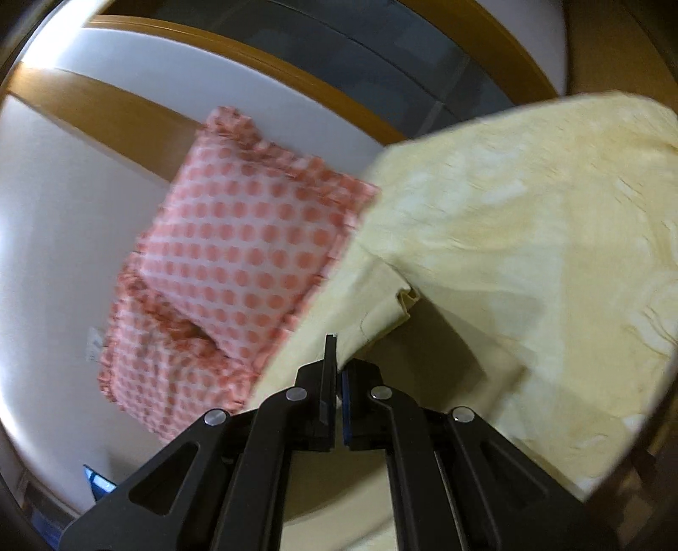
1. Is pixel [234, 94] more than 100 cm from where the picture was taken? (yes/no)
No
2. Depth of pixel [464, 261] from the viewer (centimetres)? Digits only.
15.8
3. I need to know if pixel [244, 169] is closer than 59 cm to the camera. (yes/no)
Yes
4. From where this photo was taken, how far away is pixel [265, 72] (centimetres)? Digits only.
49.2
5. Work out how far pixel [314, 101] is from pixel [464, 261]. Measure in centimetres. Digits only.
59.3
